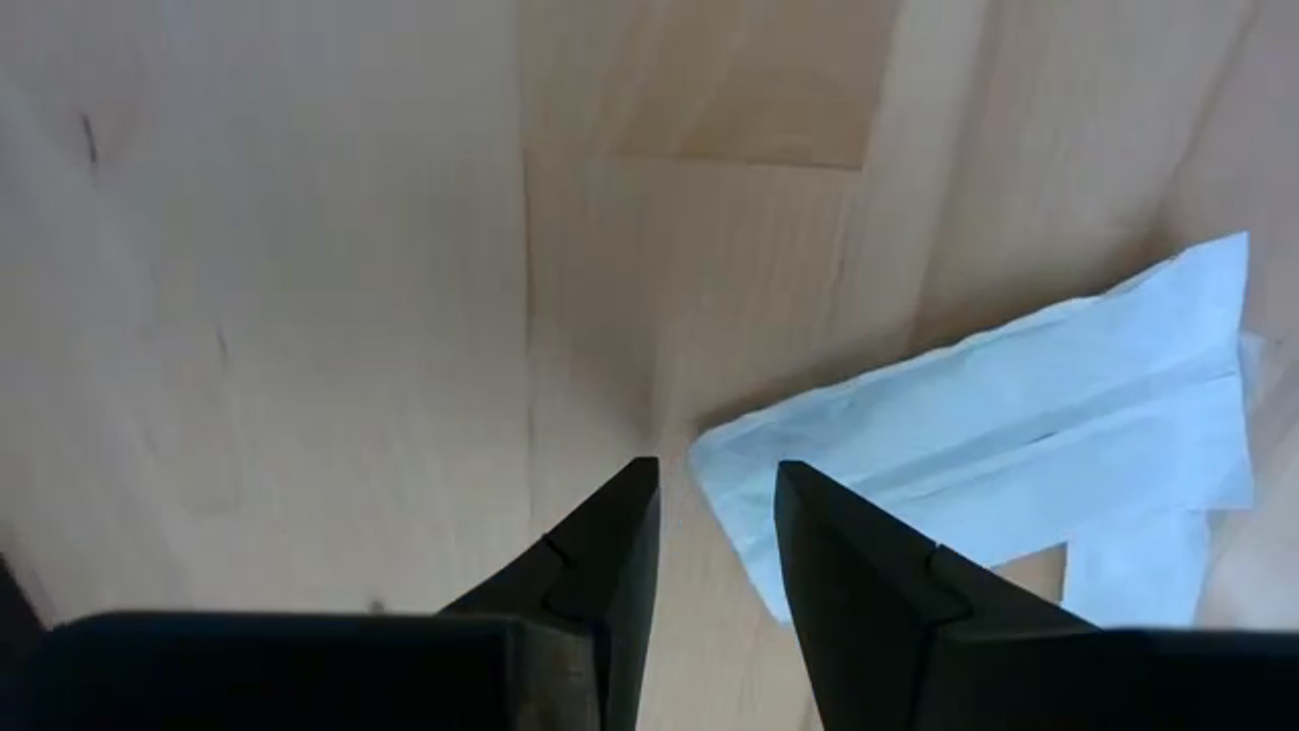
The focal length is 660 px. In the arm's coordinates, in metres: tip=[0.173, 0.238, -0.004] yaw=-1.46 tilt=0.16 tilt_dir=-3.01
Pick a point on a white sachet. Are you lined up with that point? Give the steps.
White sachet: pixel (1036, 415)
Spot straight below the gripper: (713, 468)
Error right in the picture ≈ 0.054 m
Error up in the picture ≈ 0.009 m
Picture right, in the arm's axes = (cos(yaw), sin(yaw)) = (cos(-1.46), sin(-1.46)) = (0.111, -0.994)
Picture up, in the arm's axes = (-sin(yaw), cos(yaw)) = (0.994, 0.111)
Move = error right × picture right + error up × picture up = 0.054 × (0.111, -0.994) + 0.009 × (0.994, 0.111) = (0.015, -0.053) m
Goal = tip + move = (0.173, 0.238) + (0.015, -0.053) = (0.188, 0.185) m
Length of the move = √(0.015² + (-0.053)²) = 0.055 m
Lined up (within 0.02 m)? 0.055 ≥ 0.02, so no
